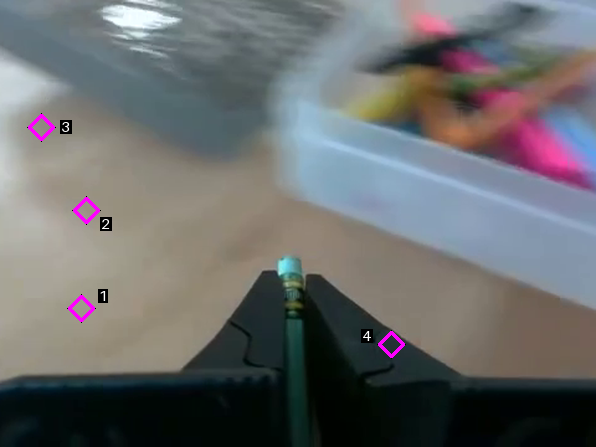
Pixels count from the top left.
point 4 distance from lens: 6.9 cm
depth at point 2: 10.7 cm
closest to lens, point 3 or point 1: point 1
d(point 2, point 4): 8.7 cm
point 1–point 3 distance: 7.4 cm
